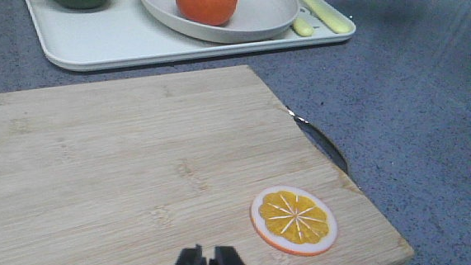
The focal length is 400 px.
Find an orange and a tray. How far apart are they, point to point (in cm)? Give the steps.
Orange: at (290, 218), depth ~ 27.0 cm
Tray: at (118, 35), depth ~ 44.1 cm
Offset in the image plane ~ 23.8 cm
Depth offset = 44.1 - 27.0 = 17.1 cm
Distance = sqrt(offset in the image plane**2 + depth offset**2) = sqrt(23.8**2 + 17.1**2) = 29.3 cm
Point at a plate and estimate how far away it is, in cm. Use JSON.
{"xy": [257, 20], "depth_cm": 51.9}
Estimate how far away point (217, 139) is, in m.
0.325
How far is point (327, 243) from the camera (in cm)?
26.2
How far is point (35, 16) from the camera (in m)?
0.437
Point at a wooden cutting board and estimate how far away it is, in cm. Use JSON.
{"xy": [79, 187], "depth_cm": 27.0}
